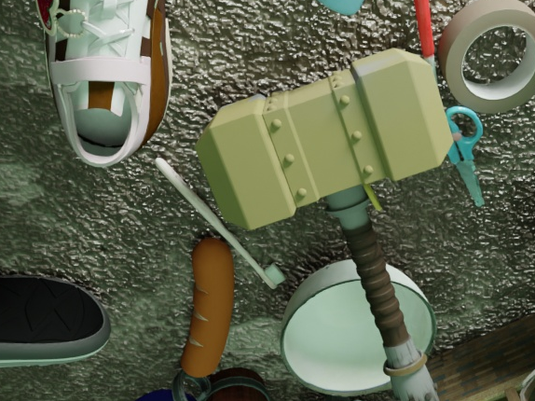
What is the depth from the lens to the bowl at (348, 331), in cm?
85.1
